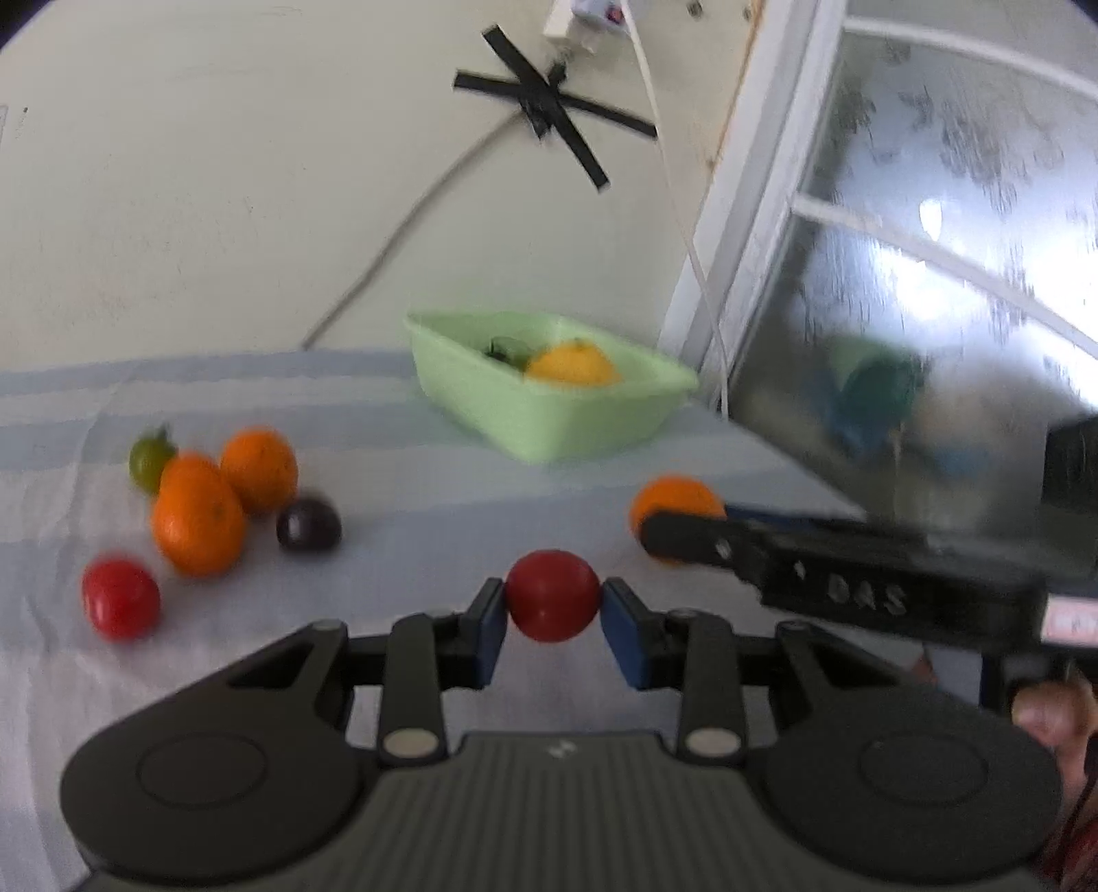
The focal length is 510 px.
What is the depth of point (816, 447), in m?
0.541
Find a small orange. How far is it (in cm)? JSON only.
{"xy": [200, 525], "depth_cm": 14.3}
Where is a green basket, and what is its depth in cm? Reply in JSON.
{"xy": [539, 423], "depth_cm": 27.6}
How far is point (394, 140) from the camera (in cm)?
33.9
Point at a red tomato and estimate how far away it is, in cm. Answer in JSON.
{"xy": [550, 589], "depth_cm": 13.4}
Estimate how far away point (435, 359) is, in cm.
30.9
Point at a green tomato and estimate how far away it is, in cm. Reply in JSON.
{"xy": [154, 450], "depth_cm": 17.4}
